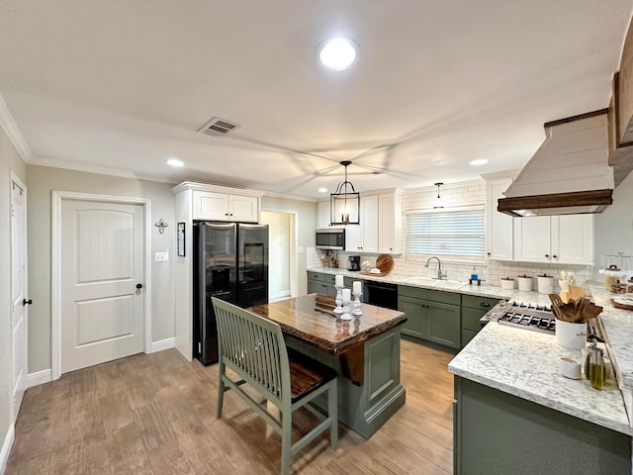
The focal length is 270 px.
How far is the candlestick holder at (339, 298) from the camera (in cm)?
244.0
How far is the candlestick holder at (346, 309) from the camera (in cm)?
232.8
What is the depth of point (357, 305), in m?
2.50
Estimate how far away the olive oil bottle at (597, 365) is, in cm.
125.7
